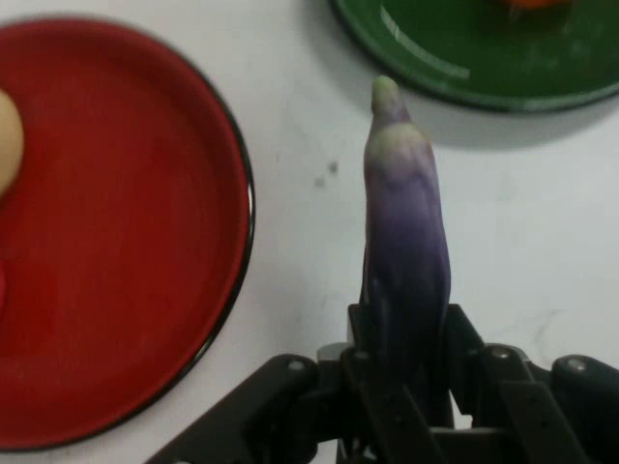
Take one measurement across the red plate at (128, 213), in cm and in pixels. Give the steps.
Real size ≈ 21.0 cm
Edge pixels: (126, 29), (126, 417)
Size in the image = 417 - 29 = 388 px
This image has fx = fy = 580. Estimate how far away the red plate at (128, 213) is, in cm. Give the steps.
Distance from the camera = focal length · real size / size in the image = 580 · 21.0 / 388 = 31.4 cm
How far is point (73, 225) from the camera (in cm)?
34.2
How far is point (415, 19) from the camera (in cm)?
34.4
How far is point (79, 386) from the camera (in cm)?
32.0
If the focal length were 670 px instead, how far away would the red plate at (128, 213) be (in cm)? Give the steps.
Distance from the camera = focal length · real size / size in the image = 670 · 21.0 / 388 = 36.3 cm
